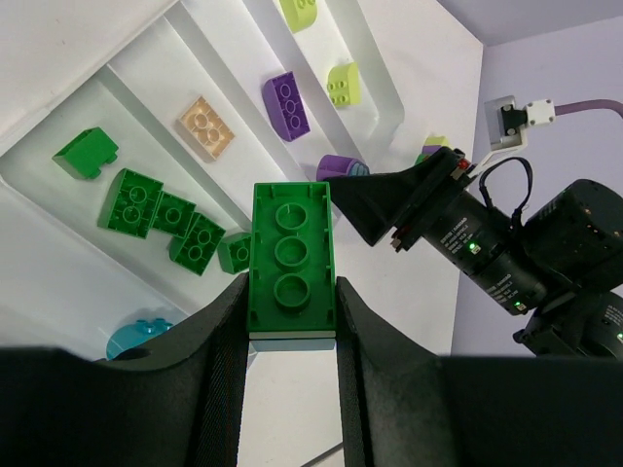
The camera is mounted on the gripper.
Comparing how far the yellow-green brick at (x=343, y=87) and the purple brick at (x=279, y=91) are from the camera, the farther is the yellow-green brick.
Relative to the camera, the small green brick at (x=191, y=252) sits at a depth of 33.4 centimetres.
The long green brick at (x=293, y=271) measures 3.1 centimetres across.
The distance of the long green brick at (x=293, y=271) from the yellow-green brick at (x=343, y=87) is about 35.5 centimetres.
